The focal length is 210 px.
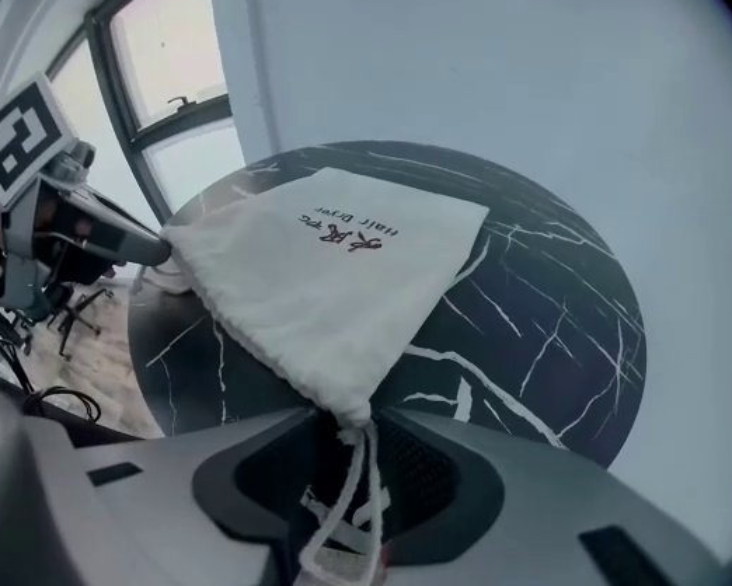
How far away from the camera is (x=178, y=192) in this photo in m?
0.908

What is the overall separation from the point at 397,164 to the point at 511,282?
0.340 metres

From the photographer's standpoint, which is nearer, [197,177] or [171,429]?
[171,429]

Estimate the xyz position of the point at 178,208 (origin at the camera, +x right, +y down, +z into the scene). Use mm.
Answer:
(-1140, -547, 978)

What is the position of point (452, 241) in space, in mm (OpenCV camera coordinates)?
(87, -52, 204)

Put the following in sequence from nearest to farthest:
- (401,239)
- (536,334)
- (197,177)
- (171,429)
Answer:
(171,429), (536,334), (401,239), (197,177)

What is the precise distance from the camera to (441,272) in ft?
0.568

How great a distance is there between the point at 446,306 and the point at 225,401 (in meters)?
0.171

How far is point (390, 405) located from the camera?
11.3 centimetres

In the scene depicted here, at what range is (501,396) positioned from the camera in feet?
0.376

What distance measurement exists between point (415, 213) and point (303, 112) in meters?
0.592

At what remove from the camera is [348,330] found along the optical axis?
0.132 m

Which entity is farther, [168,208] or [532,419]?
[168,208]

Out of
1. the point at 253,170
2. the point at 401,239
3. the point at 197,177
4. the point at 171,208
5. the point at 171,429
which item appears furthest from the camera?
the point at 171,208

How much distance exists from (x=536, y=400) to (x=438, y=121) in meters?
0.710

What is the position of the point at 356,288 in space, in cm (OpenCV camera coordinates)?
(-0.7, -0.4, 15.4)

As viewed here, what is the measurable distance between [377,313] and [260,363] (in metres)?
0.086

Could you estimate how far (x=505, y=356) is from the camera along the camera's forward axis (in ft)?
0.436

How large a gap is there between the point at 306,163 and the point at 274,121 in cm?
32.3

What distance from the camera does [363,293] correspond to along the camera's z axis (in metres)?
0.151

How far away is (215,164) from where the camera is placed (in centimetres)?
83.2

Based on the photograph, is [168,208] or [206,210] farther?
[168,208]

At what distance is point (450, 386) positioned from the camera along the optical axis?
12.0 centimetres
